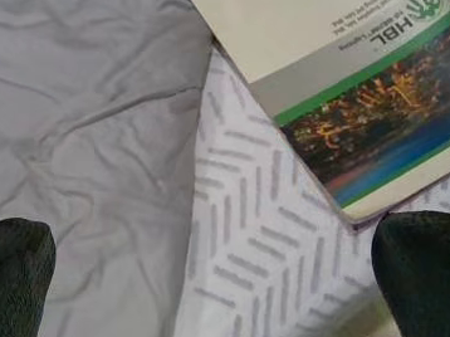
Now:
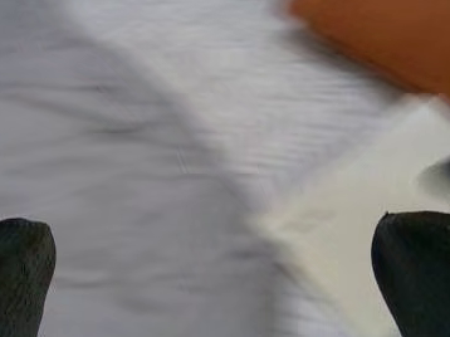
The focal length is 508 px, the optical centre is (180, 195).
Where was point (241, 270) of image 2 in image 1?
[167, 12]
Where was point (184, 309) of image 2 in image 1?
[112, 46]
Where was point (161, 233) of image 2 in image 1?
out of view
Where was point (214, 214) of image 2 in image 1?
out of view
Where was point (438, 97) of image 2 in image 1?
out of view
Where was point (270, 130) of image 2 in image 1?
out of view
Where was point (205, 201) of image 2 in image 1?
out of view
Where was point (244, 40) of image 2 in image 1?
out of view
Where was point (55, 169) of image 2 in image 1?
out of view
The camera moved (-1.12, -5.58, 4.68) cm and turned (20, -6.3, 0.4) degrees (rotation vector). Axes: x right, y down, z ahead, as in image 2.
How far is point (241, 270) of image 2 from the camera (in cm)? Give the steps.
Match in image 1: (167, 12)
Lens distortion: small
Corrected for the turn = (167, 12) rotated by (-20, 6.3, -0.4) degrees = (222, 196)
Shift in y = 196 - 270 = -74 px
Pixels from centre = 196 - 195 = 1 px
Depth = (focal length · move down - pixels from centre · move ahead) / shift = (508 · (-5.58) - 1 · 4.68) / (-74) = (-2834.64 - 4.68) / (-74) = -2839.32 / (-74) = 38.4 cm
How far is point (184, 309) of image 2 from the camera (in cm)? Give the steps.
Match in image 1: (112, 46)
Lens distortion: small
Corrected for the turn = (112, 46) rotated by (-20, 6.3, -0.4) degrees = (170, 228)
Shift in y = 228 - 309 = -81 px
Pixels from centre = 228 - 195 = 33 px
Depth = (focal length · move down - pixels from centre · move ahead) / shift = (508 · (-5.58) - 33 · 4.68) / (-81) = (-2834.64 - 154.44) / (-81) = -2989.08 / (-81) = 36.9 cm
